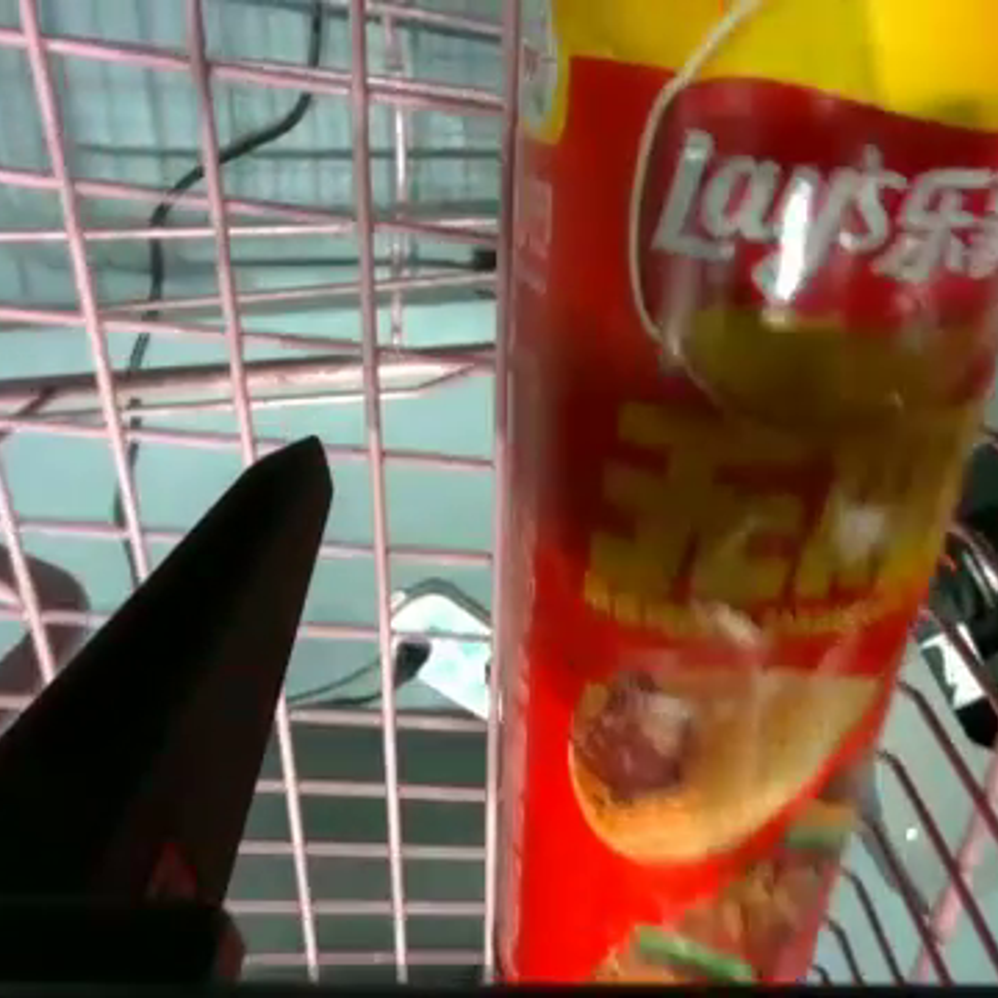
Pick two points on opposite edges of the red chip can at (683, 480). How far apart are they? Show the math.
Actual size ~ 5.9 cm
Edges: (521, 468), (955, 502)
Size in the image = sqrt((955 - 521)**2 + (502 - 468)**2) = 435 px
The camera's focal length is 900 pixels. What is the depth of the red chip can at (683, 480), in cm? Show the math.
Distance from the camera = focal length * actual size / size in the image = 900 * 5.9 / 435 = 12.2 cm
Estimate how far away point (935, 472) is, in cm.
11.6
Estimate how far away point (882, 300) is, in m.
0.099
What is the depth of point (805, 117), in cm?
8.9
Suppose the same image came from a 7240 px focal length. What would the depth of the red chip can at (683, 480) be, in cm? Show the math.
Distance from the camera = focal length * actual size / size in the image = 7240 * 5.9 / 435 = 98.2 cm
